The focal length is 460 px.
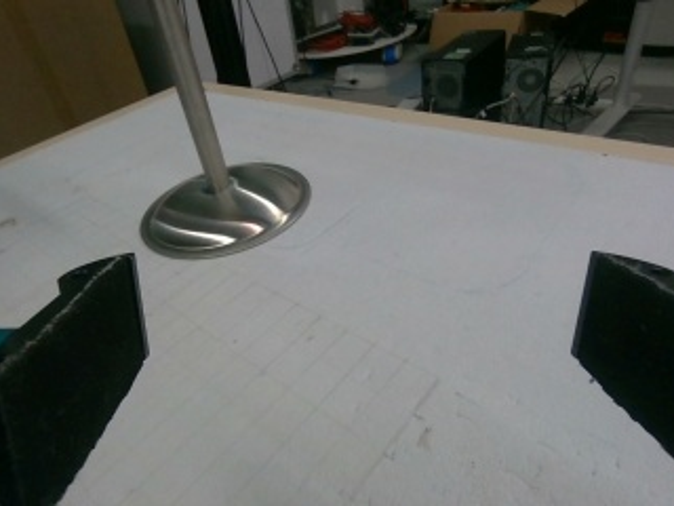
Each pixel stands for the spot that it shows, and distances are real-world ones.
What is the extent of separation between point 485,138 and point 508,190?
96mm

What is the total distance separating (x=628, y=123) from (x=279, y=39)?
1801 millimetres

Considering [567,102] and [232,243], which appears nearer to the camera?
[232,243]

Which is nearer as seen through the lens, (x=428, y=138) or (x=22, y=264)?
(x=22, y=264)

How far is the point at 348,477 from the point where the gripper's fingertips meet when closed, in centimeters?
11.8

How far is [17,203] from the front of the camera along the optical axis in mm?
455

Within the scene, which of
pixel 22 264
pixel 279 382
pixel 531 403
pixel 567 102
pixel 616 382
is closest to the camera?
pixel 616 382

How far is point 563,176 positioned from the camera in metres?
0.356

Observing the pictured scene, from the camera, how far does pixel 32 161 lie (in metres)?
0.549

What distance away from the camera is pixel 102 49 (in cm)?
174.5

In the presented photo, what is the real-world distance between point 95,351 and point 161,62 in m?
2.483

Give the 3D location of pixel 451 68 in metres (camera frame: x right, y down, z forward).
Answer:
(0.397, -0.641, 1.612)

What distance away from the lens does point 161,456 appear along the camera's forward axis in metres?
0.208

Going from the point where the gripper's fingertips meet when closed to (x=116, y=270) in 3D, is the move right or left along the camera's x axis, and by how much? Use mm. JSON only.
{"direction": "left", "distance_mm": 41}

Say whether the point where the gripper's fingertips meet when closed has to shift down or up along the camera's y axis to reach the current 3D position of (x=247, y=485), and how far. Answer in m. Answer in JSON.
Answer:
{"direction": "down", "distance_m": 0.093}

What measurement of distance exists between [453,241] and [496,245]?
26 mm

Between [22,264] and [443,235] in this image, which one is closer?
[443,235]

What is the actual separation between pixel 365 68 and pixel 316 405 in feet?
9.458

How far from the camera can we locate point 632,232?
0.964 ft

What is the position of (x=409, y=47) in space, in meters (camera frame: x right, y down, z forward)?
(0.496, -1.413, 3.170)

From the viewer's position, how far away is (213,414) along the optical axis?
224 mm

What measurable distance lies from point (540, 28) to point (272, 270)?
2.638 metres

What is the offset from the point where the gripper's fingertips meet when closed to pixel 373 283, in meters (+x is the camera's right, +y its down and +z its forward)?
(0.020, 0.013, 0.174)

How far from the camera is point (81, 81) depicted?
1727mm

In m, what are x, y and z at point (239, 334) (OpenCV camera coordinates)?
(-0.058, 0.047, 0.266)

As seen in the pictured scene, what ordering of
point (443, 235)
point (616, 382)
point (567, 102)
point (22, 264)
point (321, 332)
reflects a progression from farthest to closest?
1. point (567, 102)
2. point (22, 264)
3. point (443, 235)
4. point (321, 332)
5. point (616, 382)

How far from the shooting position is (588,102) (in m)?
1.970
